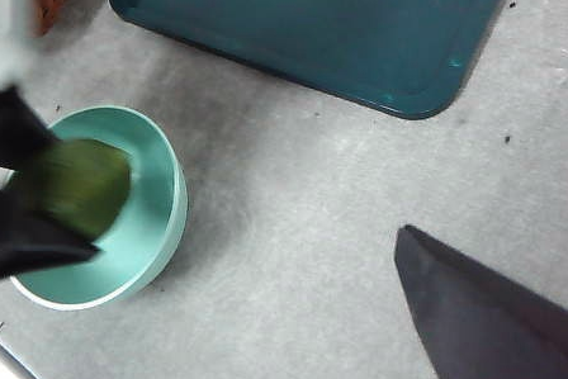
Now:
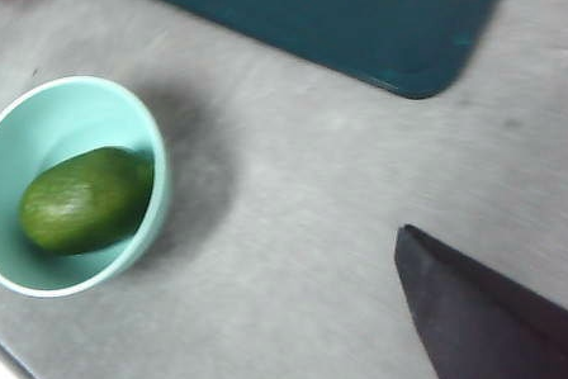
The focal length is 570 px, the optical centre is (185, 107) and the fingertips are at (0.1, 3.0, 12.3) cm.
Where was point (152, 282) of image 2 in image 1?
[170, 303]
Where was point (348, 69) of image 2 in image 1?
[350, 94]
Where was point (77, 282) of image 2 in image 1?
[97, 297]
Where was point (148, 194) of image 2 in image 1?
[166, 216]
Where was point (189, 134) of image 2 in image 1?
[202, 161]
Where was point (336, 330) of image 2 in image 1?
[346, 342]
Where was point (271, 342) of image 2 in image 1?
[284, 357]
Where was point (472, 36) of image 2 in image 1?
[466, 58]
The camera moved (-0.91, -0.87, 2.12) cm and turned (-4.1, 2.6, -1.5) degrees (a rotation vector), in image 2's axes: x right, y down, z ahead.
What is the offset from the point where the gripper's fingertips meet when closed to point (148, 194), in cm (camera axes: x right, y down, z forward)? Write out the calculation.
In image 1: (166, 216)
Lens distortion: small
Corrected for the turn = (166, 216) rotated by (4.1, -2.6, 1.5) degrees = (138, 174)
Parallax in y = 174 - 194 = -20 px
Pixels from centre = 174 - 107 = 67 px
Depth = (focal length * move down - pixels from centre * move ahead) / parallax = (570 * (-0.87) - 67 * 2.12) / (-20) = (-495.9 - 142.04) / (-20) = -637.94 / (-20) = 31.9 cm
Right of the camera = (x - centre x) * depth / focal length = (148 - 185) * 31.9 / 570 = -2.1 cm
Down from the camera = (y - centre y) * depth / focal length = (194 - 107) * 31.9 / 570 = 4.9 cm
Offset = (right, down, depth) - fingertips = (-2.1, 4.9, 31.9) - (0.1, 3.0, 12.3) = (-2.2, 1.9, 19.6) cm
Between the fingers? no
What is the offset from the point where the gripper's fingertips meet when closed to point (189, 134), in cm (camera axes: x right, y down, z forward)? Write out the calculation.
In image 1: (202, 161)
Lens distortion: small
Corrected for the turn = (202, 161) rotated by (4.1, -2.6, 1.5) degrees = (175, 120)
Parallax in x = 175 - 189 = -14 px
Pixels from centre = 175 - 185 = -10 px
Depth = (focal length * move right - pixels from centre * move ahead) / parallax = (570 * (-0.91) - (-10) * 2.12) / (-14) = (-518.7 - (-21.2)) / (-14) = -497.5 / (-14) = 35.5 cm
Right of the camera = (x - centre x) * depth / focal length = (189 - 185) * 35.5 / 570 = 0.2 cm
Down from the camera = (y - centre y) * depth / focal length = (134 - 107) * 35.5 / 570 = 1.7 cm
Offset = (right, down, depth) - fingertips = (0.2, 1.7, 35.5) - (0.1, 3.0, 12.3) = (0.1, -1.3, 23.2) cm
Between the fingers? no
